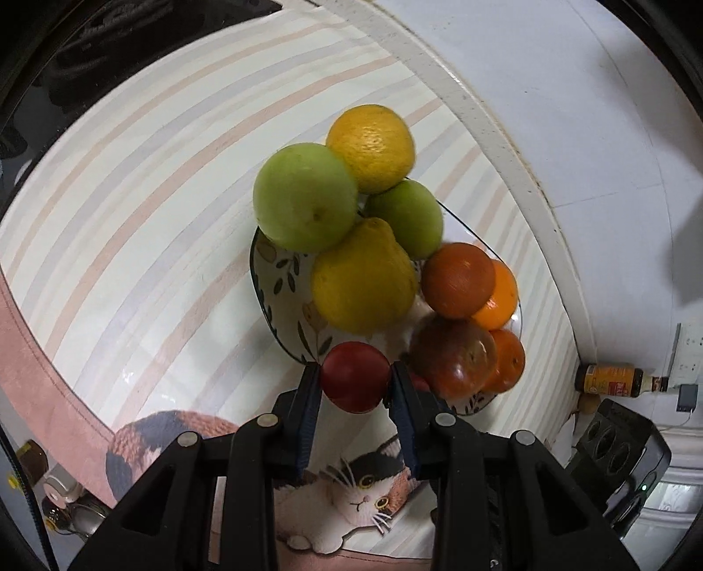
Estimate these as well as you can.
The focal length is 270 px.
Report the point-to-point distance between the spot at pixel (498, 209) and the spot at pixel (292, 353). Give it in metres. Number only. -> 0.292
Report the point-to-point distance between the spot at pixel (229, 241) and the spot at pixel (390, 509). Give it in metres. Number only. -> 0.281
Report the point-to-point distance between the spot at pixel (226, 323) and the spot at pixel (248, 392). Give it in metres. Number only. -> 0.048
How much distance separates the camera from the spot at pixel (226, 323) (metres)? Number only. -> 0.159
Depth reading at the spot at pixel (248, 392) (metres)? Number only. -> 0.163
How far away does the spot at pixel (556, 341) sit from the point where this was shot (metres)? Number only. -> 0.361
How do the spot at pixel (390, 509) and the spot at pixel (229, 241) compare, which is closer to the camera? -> spot at pixel (229, 241)
